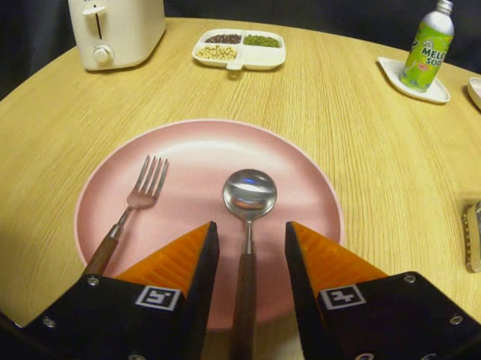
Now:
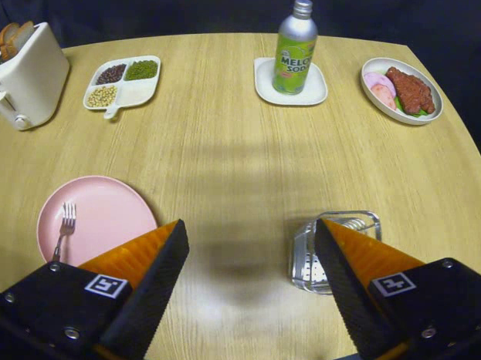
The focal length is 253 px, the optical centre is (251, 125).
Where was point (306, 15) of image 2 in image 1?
[448, 12]
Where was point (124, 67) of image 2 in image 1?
[239, 36]
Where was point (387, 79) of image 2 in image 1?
out of view
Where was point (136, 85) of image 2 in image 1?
[260, 50]
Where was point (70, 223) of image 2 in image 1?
[150, 190]
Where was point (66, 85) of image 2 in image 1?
[161, 41]
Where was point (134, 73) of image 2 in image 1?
[254, 42]
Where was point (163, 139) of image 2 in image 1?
[303, 105]
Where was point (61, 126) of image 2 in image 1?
[153, 74]
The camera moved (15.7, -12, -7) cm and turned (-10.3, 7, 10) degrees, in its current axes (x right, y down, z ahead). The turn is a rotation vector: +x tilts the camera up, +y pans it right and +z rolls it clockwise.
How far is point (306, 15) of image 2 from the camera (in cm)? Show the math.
Match in image 1: (448, 12)
Lens distortion: too large to triangulate
Estimated depth ≈ 32.4 cm
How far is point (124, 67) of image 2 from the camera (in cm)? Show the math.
Match in image 1: (239, 36)
Lens distortion: too large to triangulate
Estimated depth ≈ 47.9 cm
